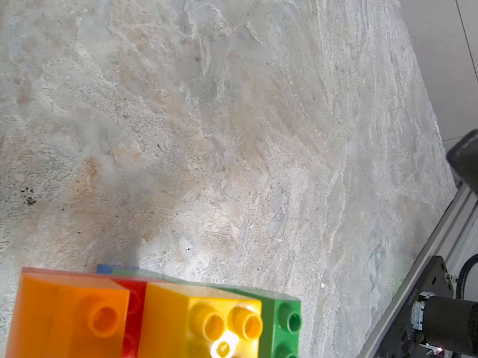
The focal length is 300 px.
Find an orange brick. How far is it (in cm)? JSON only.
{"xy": [67, 332], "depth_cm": 8.6}
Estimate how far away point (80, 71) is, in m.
0.212
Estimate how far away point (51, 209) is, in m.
0.196
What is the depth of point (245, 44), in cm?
29.6
